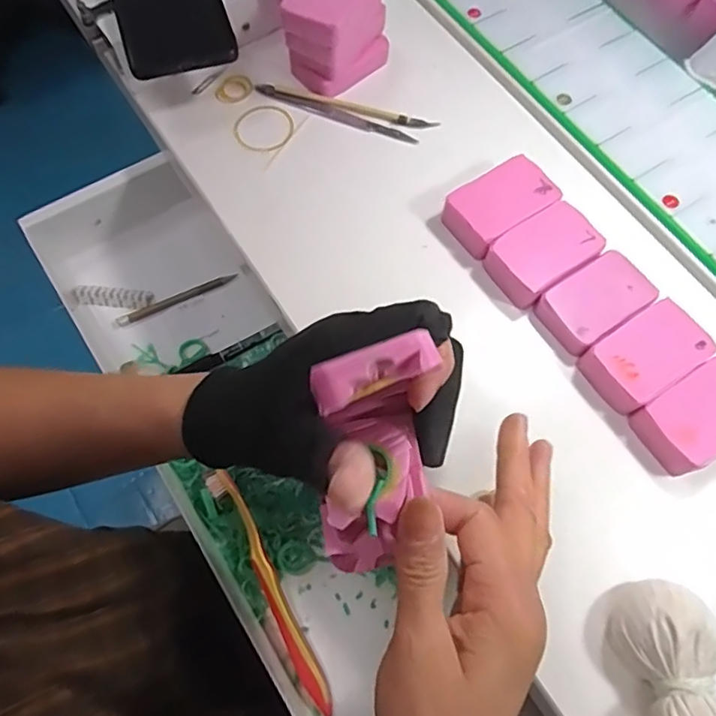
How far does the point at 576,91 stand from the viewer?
0.453 m

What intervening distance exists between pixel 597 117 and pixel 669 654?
1.212 ft

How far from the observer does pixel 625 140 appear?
43.4cm

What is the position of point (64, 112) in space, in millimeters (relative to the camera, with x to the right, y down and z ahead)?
(-735, -613, 1436)

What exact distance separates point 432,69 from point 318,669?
46.0cm

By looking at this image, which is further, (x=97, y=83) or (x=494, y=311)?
(x=97, y=83)

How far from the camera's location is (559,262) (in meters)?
0.377

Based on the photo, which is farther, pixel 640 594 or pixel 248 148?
pixel 248 148

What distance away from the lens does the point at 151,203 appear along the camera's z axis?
1.667ft

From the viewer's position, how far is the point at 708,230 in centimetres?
40.3

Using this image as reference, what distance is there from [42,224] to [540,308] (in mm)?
388

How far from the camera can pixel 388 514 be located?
0.230 m

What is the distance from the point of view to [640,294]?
0.373m

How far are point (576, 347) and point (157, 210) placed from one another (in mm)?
377

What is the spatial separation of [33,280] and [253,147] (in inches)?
52.05

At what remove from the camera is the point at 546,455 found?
289 mm

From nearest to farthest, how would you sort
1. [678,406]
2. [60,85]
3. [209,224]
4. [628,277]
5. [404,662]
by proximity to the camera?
[404,662] → [678,406] → [628,277] → [209,224] → [60,85]

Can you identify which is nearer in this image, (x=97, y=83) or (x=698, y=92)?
(x=698, y=92)

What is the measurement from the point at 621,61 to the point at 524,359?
0.902 feet

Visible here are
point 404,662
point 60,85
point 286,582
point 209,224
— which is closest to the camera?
point 404,662

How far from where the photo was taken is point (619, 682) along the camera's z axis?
0.988 feet

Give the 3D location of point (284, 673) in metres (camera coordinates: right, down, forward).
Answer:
(-0.050, 0.215, 0.391)

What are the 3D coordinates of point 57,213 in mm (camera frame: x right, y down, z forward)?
(-240, -116, 459)
